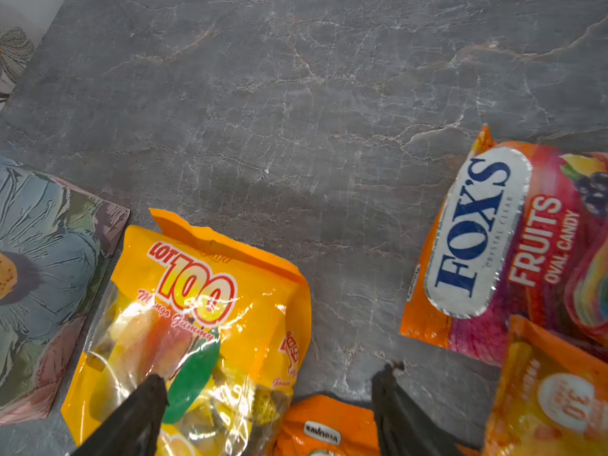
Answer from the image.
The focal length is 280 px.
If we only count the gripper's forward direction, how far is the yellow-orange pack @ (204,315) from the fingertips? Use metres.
Around 0.058 metres to go.

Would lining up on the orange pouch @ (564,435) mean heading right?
yes

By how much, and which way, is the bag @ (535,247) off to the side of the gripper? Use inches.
About 5.5 inches to the right.

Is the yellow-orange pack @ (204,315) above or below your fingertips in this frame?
In the frame, the yellow-orange pack @ (204,315) is above the fingertips.

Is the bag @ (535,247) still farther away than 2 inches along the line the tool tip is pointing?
yes

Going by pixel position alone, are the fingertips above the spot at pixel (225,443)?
Yes.

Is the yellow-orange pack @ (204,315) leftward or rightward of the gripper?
Left.

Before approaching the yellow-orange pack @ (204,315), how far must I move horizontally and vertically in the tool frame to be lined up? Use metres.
It's 0.032 metres to the left and 0.021 metres down in the gripper's frame.

